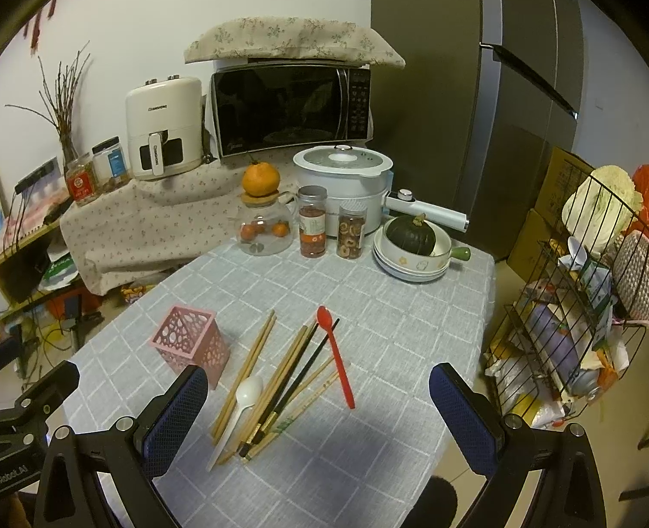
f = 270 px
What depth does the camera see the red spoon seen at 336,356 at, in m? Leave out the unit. 0.390
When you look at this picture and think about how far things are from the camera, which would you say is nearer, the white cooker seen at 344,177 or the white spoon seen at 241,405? white spoon
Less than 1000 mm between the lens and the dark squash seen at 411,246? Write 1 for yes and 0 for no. 1
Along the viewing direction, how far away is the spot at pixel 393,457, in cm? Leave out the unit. 26.6
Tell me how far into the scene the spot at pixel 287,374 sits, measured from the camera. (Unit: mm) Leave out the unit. 360
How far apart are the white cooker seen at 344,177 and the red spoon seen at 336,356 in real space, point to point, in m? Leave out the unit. 0.350
